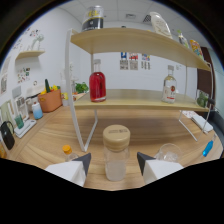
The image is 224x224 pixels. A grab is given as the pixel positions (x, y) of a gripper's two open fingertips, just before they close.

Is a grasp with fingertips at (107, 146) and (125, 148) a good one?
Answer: No

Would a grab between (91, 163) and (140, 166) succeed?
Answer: No

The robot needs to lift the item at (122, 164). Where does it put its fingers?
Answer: [[97, 147], [134, 147]]

